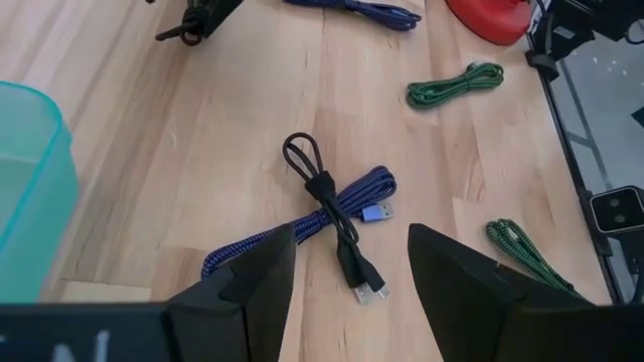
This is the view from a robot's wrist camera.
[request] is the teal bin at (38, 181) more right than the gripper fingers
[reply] No
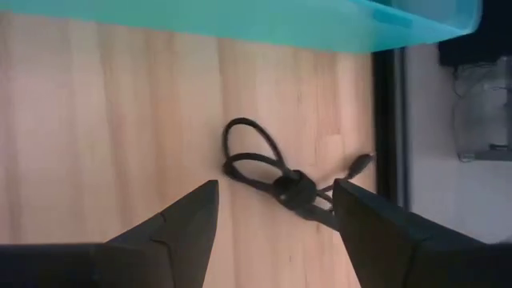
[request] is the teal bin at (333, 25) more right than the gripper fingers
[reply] Yes
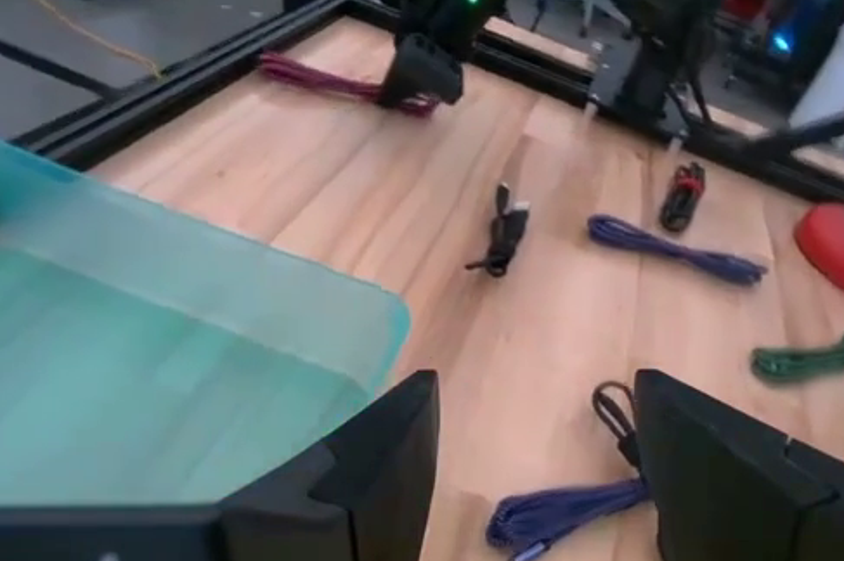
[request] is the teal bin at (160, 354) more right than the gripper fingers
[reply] No
